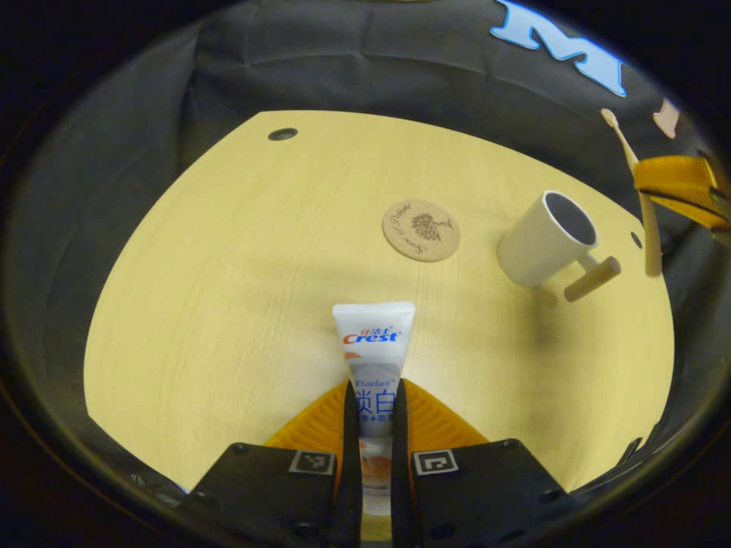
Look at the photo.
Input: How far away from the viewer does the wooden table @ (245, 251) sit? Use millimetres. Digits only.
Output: 246
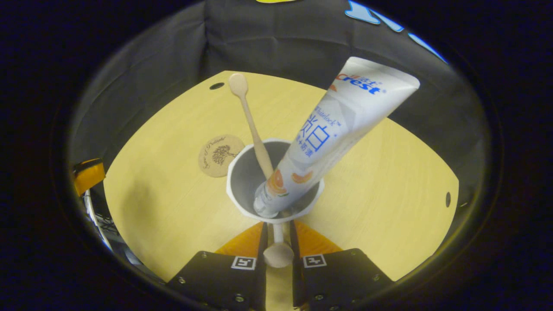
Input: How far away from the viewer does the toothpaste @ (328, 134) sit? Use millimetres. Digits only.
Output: 65
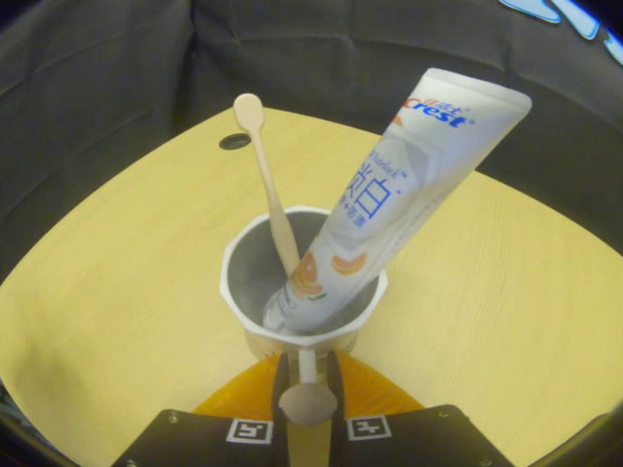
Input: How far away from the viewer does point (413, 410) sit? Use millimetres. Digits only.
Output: 68
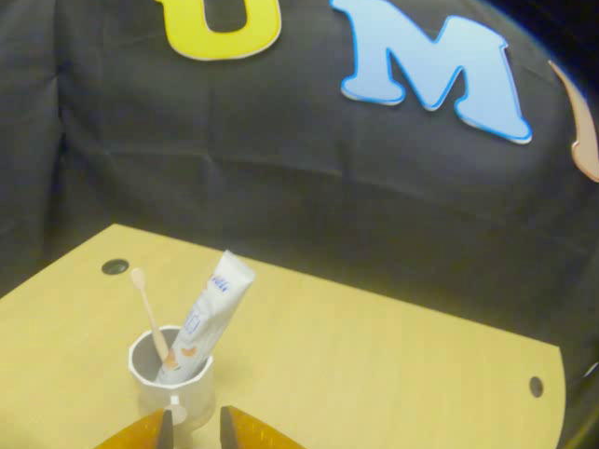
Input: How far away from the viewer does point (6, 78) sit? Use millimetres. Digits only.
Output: 462
